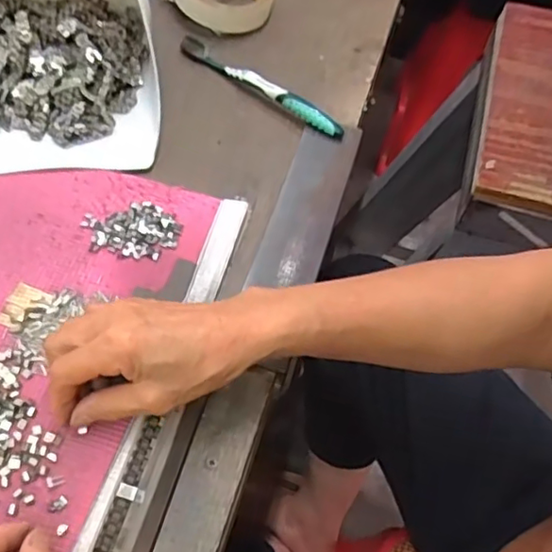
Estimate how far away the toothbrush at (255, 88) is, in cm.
54.7
